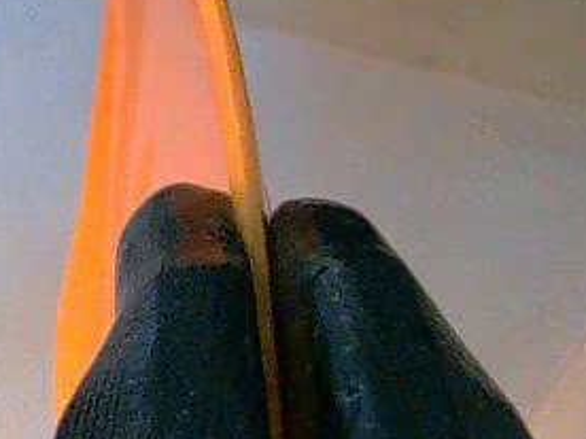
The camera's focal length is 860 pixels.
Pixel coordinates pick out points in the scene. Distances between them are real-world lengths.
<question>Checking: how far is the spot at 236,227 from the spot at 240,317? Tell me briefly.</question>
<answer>Approximately 2 cm.</answer>
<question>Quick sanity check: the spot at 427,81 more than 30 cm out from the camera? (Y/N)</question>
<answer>Y</answer>
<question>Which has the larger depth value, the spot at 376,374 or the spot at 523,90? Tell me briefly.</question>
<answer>It would be the spot at 523,90.</answer>
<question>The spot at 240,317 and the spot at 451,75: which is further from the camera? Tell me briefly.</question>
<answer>The spot at 451,75 is deeper.</answer>
